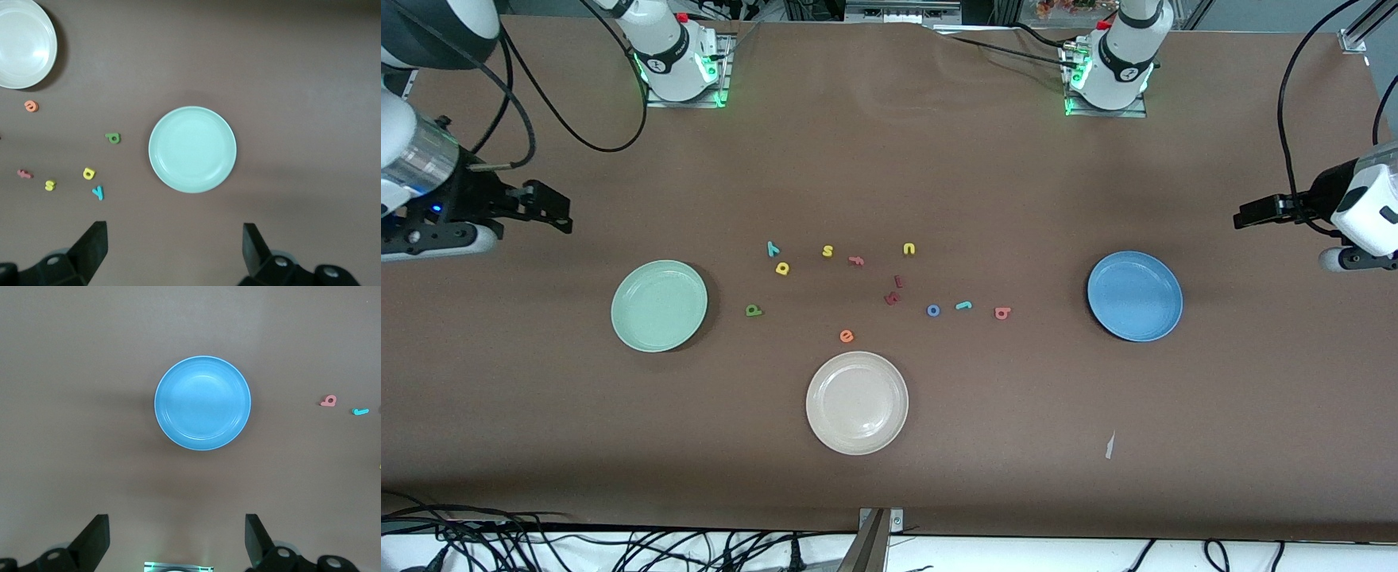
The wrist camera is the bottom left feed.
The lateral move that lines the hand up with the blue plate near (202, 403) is 32mm right.
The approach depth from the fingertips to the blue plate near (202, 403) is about 335mm.
